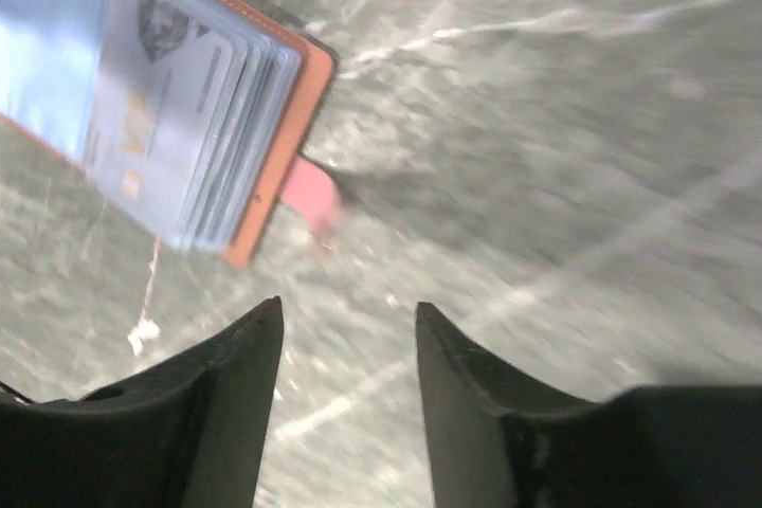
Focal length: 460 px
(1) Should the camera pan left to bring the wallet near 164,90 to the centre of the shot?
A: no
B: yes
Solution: B
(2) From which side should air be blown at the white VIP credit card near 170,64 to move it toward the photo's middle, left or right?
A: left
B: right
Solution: A
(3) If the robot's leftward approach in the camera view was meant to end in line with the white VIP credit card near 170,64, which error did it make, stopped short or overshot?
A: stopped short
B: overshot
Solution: A
